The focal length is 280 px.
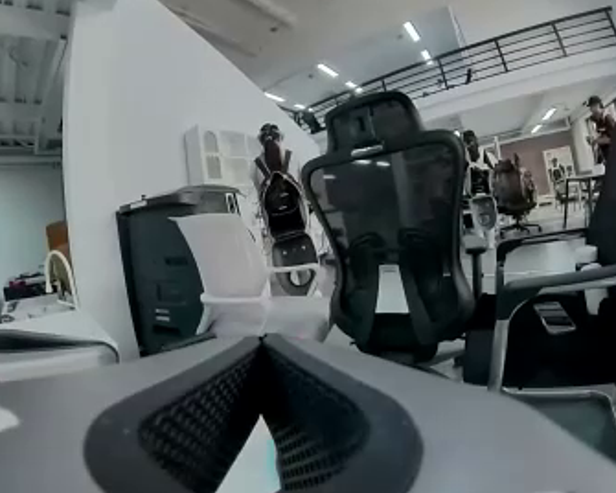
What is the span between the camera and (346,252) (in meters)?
0.974

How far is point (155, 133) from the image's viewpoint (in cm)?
228.7

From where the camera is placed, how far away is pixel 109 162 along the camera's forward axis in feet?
4.085

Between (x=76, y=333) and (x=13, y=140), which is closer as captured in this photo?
(x=76, y=333)

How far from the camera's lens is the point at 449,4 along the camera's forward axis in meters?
3.599

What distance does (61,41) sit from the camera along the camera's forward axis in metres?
1.173

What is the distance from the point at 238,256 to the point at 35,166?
4.367 meters

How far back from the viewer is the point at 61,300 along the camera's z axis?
4.434 ft

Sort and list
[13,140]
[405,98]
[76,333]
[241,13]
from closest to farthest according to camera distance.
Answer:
[405,98], [76,333], [13,140], [241,13]

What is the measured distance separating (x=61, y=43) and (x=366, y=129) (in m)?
2.280

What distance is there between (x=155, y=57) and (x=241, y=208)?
218.7 centimetres

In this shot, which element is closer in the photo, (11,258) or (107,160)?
(107,160)

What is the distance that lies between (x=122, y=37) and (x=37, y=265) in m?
3.525

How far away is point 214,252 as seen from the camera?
111.6 centimetres

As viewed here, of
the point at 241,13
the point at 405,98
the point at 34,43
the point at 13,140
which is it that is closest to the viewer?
the point at 405,98

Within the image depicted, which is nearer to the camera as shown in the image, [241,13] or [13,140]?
[13,140]

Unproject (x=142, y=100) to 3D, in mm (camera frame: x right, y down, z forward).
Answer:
(-1572, -1382, 2117)

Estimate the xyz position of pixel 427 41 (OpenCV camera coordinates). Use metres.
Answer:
(2.561, -3.962, 4.534)

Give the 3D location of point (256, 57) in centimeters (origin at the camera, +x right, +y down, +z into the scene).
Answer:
(-114.6, -456.5, 568.8)

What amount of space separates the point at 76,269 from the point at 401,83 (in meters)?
5.977

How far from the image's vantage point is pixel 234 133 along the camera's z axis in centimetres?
298.3

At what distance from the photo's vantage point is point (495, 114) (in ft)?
13.554

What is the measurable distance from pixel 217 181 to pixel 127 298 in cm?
171.6
